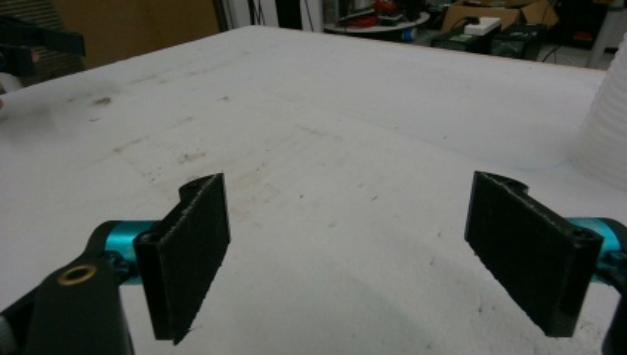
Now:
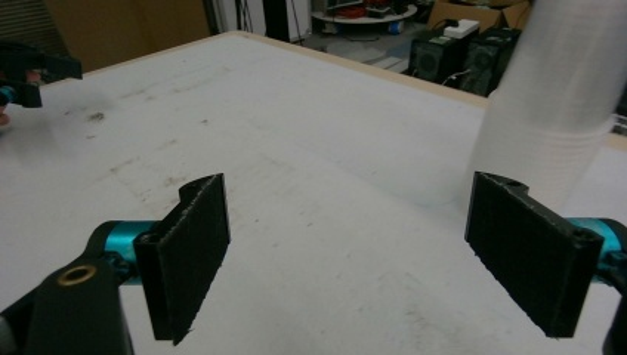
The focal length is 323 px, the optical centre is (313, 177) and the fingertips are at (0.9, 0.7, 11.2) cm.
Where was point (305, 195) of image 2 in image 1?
[361, 165]
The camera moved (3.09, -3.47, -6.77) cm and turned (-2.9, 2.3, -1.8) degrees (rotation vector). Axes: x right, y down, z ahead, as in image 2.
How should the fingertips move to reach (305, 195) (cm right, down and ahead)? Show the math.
Same point in image 1: (361, 165)
Lens distortion: small
With the camera's turn undone = (361, 165) rotated by (2.9, -2.3, 1.8) degrees = (349, 150)
Disparity in y = 150 − 195 = -45 px
Pixels from centre = 150 − 177 = -27 px
Depth = (focal length × move down − pixels from centre × move ahead) / disparity = (323 × (-3.47) − (-27) × (-6.77)) / (-45) = (-1120.81 − 182.79) / (-45) = -1303.6 / (-45) = 29.0 cm
Right of the camera = (x − centre x) × depth / focal length = (305 − 313) × 29.0 / 323 = -0.7 cm
Down from the camera = (y − centre y) × depth / focal length = (195 − 177) × 29.0 / 323 = 1.6 cm
From the fingertips = (right, down, depth) − fingertips = (-0.7, 1.6, 29.0) − (0.9, 0.7, 11.2) = (-1.6, 0.9, 17.8) cm
Between the fingers? no
